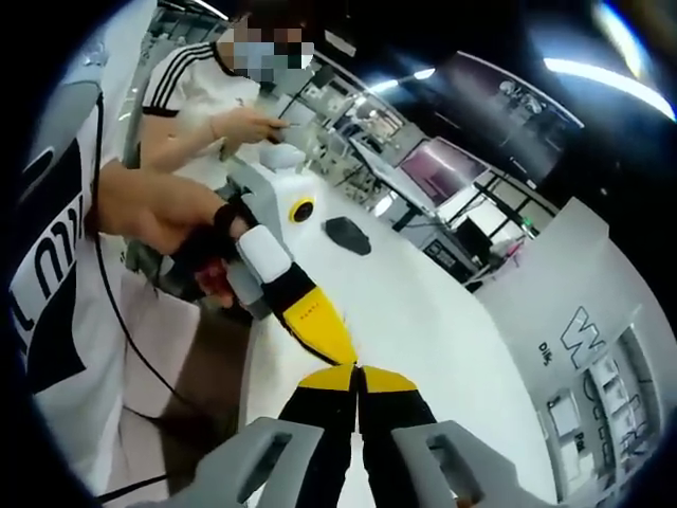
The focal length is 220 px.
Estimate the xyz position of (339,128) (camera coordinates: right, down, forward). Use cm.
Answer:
(-31.1, -304.0, 435.3)

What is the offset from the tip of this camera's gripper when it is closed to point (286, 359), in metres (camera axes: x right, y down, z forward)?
(-0.070, 0.029, 0.050)

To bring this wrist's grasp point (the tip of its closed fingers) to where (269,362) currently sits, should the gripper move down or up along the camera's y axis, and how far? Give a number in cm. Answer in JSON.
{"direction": "down", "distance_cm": 2.7}

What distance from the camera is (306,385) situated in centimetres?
8.3

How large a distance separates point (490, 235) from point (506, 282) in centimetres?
147.9

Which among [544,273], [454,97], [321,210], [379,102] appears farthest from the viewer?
[379,102]

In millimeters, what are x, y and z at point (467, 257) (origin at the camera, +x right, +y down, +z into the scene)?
(1345, -72, 2392)

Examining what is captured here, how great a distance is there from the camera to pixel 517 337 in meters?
2.073

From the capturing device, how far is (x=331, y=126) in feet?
14.745

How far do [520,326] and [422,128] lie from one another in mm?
5042

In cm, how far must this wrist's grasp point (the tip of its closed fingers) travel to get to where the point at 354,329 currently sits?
14.3

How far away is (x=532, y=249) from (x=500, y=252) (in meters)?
0.513

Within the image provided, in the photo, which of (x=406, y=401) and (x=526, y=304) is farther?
(x=526, y=304)

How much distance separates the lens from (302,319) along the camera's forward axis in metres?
0.116

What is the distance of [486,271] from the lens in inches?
98.23

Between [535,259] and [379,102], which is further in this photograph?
[379,102]

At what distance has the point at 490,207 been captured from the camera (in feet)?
12.126

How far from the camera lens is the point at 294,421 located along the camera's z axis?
0.198 feet

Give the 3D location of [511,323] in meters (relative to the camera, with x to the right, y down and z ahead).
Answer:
(1.967, 0.739, 2.190)

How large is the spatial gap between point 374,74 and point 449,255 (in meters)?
4.458

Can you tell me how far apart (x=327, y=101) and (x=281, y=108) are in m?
1.961

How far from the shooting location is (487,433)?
0.924 feet

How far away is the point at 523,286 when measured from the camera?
86.62 inches

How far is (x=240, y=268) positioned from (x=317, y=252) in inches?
7.83

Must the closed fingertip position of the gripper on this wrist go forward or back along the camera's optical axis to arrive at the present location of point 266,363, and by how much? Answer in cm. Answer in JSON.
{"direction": "forward", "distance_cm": 3.4}

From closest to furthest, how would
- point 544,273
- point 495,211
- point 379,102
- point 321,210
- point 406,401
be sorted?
point 406,401 < point 321,210 < point 544,273 < point 495,211 < point 379,102

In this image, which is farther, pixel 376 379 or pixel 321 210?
pixel 321 210
